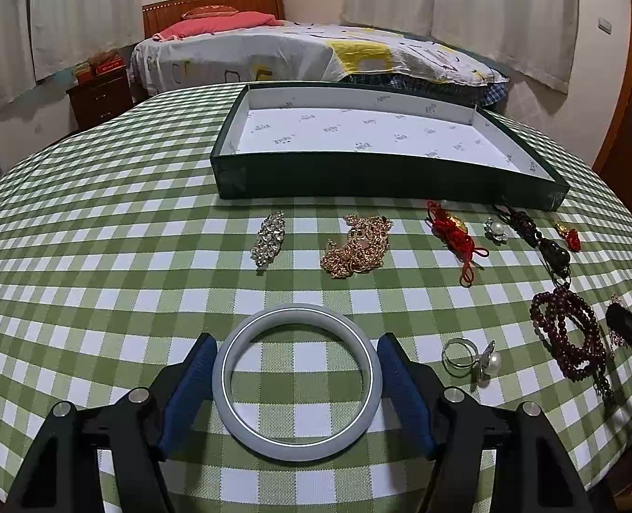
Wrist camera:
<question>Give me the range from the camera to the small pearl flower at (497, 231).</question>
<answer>Approx. 18.2 centimetres</answer>
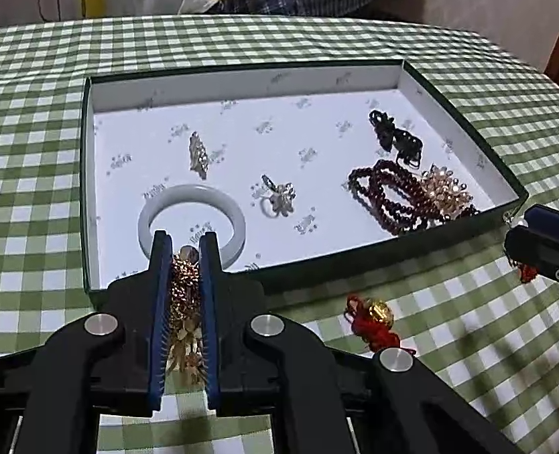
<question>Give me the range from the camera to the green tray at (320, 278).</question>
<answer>Approx. 25.6 centimetres</answer>
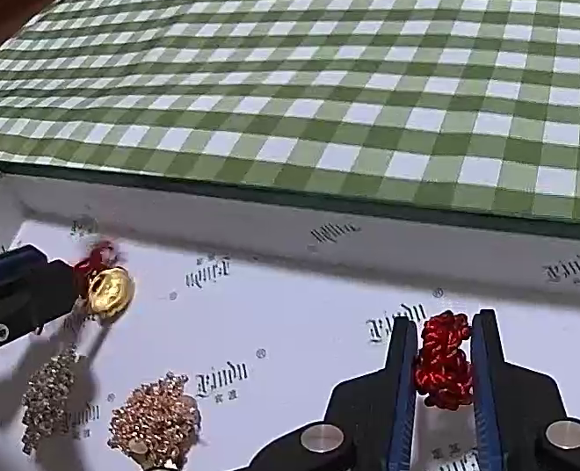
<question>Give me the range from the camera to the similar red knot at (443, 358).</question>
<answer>Approx. 11.7 centimetres</answer>
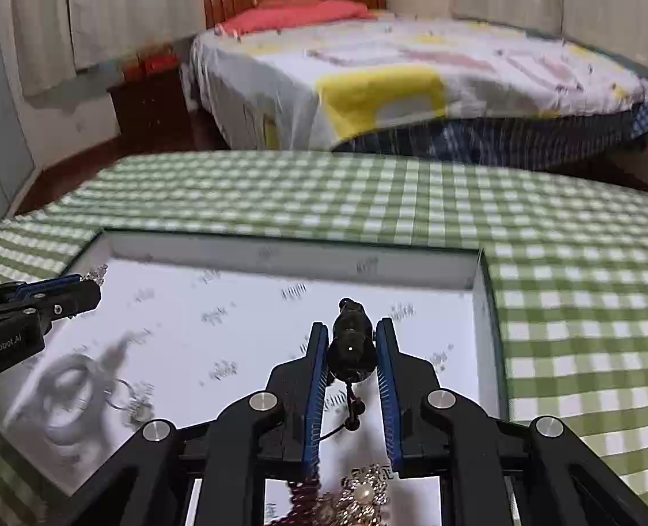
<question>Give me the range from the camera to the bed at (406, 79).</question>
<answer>Approx. 48.0 centimetres</answer>
